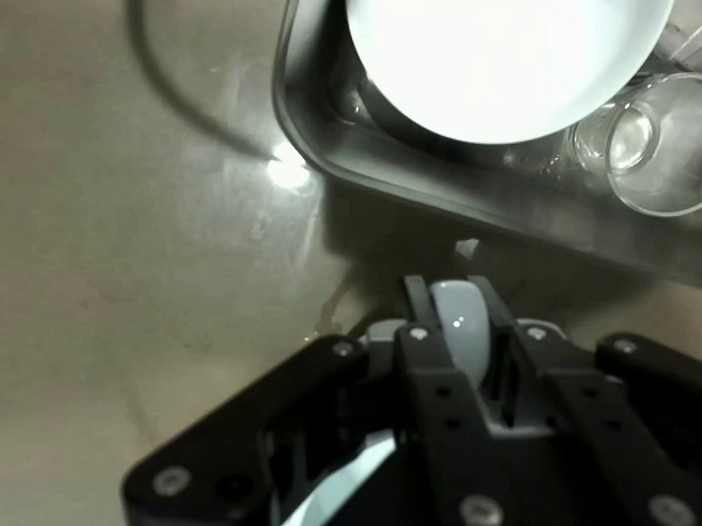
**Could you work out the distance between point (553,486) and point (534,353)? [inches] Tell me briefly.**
Straight line: 1.6 in.

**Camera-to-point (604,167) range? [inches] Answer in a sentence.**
Point (604,167) sits about 13.3 in away.

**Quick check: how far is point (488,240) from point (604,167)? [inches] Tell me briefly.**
Just about 7.2 in.

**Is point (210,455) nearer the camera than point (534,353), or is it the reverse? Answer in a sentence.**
That's point (210,455).

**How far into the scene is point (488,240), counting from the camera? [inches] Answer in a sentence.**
Point (488,240) sits about 7.9 in away.

